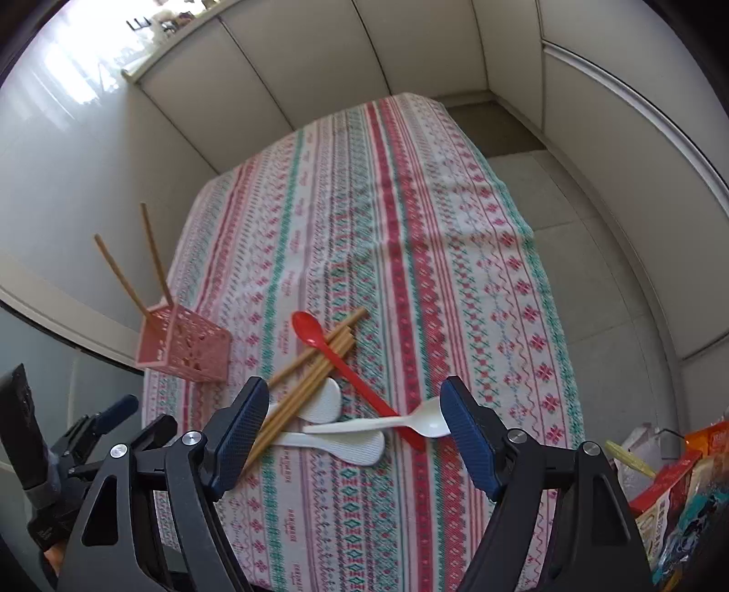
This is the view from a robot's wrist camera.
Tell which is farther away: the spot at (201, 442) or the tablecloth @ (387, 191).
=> the tablecloth @ (387, 191)
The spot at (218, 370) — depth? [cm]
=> 30.8cm
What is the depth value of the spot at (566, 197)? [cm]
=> 57.7cm
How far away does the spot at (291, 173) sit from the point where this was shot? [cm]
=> 45.7cm
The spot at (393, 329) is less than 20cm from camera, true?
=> no
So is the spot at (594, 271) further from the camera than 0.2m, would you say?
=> yes
